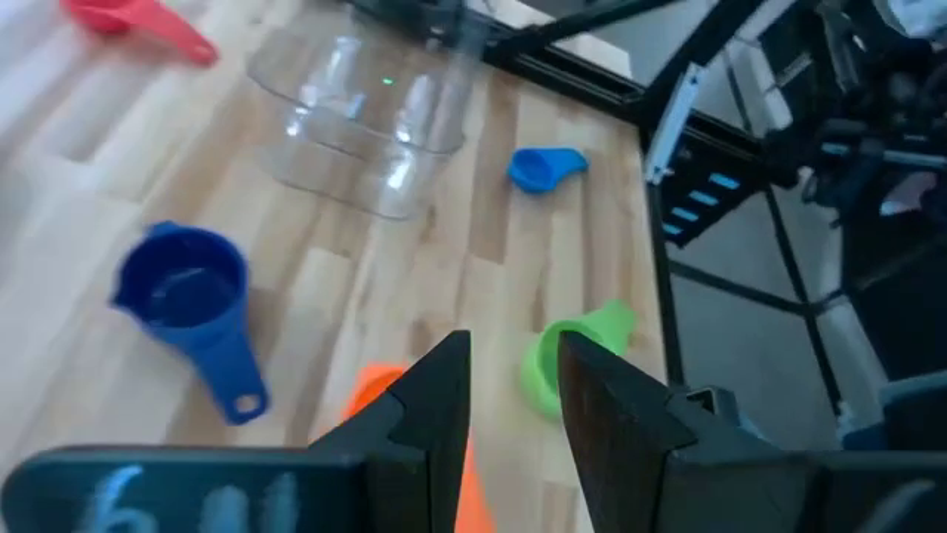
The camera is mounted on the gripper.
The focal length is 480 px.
**Gripper's leading side when heading for the green cup at (607,324), camera view: right or left?**
Right.

**Which vertical line of a 3x3 composition grid lies farther from the purple-blue measuring cup at (182,274): left or right?**
Right.

**Nudge the green cup at (607,324) a little leftward in the picture: are the purple-blue measuring cup at (182,274) and the green cup at (607,324) then closer together or further apart?**
Closer together.

